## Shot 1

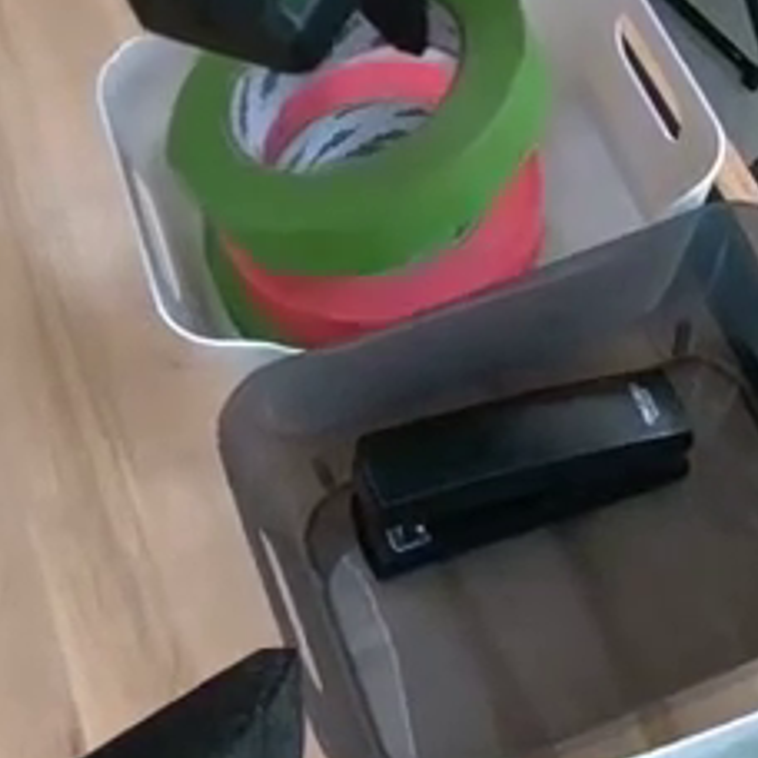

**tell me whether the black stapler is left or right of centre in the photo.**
right

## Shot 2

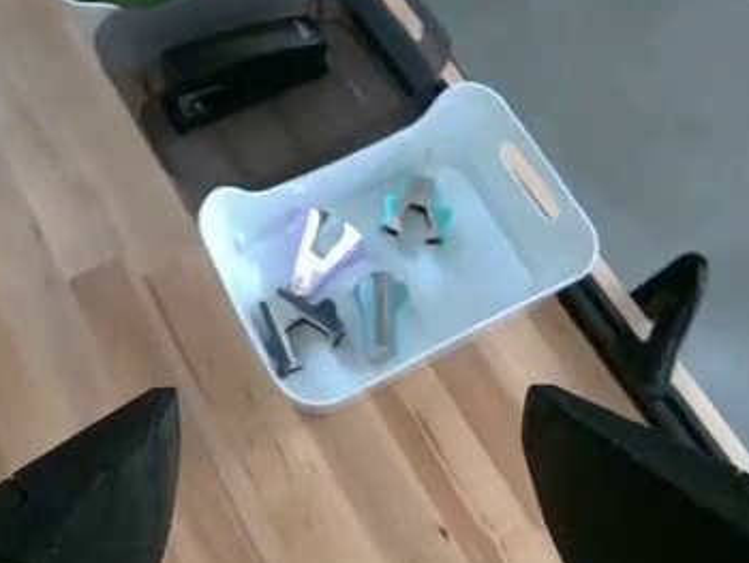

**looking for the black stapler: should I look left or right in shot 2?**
left

